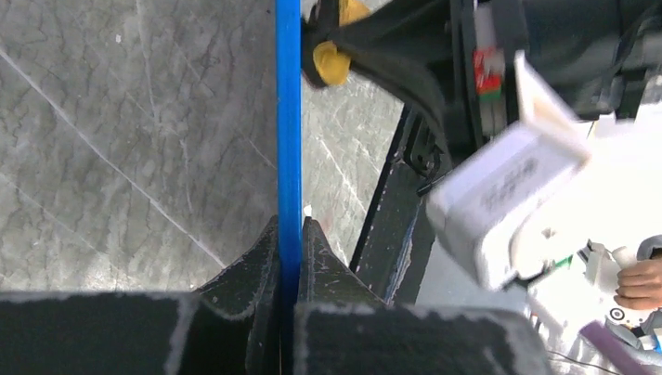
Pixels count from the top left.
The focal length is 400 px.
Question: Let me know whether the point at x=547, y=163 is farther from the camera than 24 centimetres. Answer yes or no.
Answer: no

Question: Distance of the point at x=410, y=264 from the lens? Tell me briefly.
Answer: 43.8 centimetres, roughly.

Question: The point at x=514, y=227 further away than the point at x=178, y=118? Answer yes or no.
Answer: no

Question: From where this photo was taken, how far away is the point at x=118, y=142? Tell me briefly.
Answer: Close to 22.0 centimetres.

